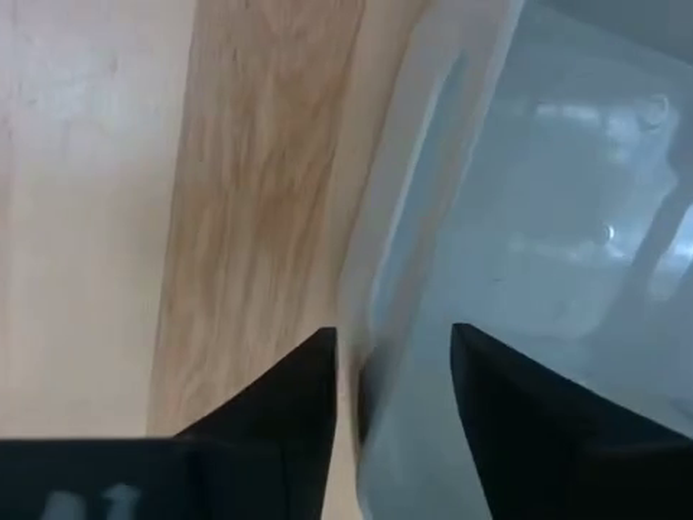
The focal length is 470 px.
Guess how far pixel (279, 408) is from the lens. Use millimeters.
Approximately 67 millimeters
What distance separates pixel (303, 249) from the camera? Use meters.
Approximately 0.155 meters
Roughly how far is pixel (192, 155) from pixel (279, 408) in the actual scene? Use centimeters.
Approximately 9.7 centimeters
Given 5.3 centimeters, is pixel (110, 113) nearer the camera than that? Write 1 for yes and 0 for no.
0
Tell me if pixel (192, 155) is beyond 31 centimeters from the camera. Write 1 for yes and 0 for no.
0
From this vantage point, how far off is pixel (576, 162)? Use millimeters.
Approximately 160 millimeters
